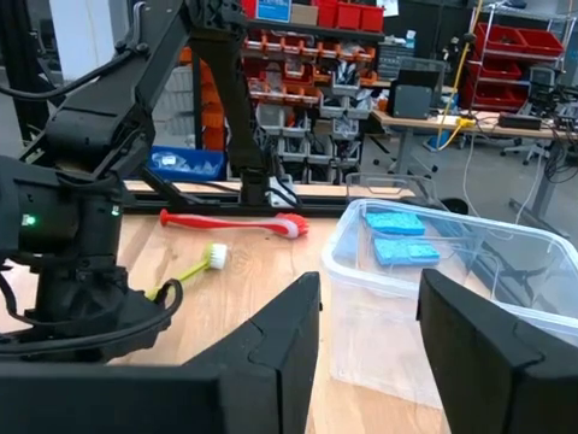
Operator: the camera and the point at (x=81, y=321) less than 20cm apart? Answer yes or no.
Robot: no
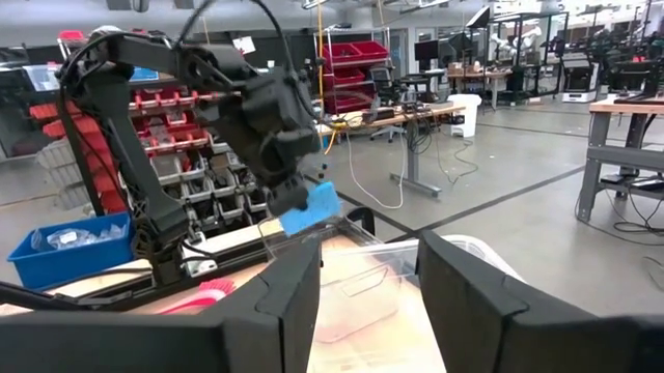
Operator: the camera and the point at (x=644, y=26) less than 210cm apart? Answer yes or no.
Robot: no
